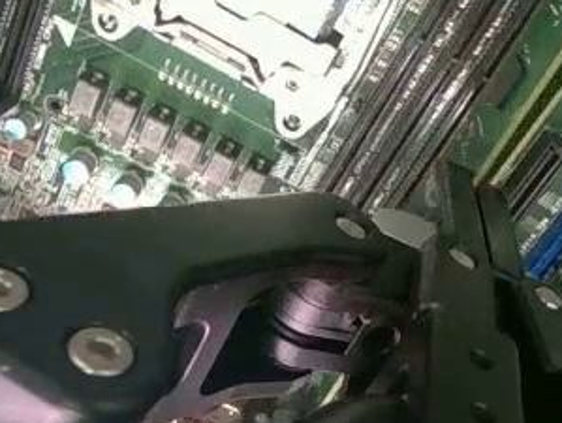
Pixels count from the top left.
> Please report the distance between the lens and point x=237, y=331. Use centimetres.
11.0 cm.
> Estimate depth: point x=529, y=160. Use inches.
About 8.2 in from the camera.
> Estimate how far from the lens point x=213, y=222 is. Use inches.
Approximately 4.0 in.
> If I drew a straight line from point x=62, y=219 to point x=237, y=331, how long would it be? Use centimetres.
Estimated: 3.1 cm.
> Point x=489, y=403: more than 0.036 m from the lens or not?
yes
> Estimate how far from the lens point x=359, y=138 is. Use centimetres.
That's 21.7 cm.
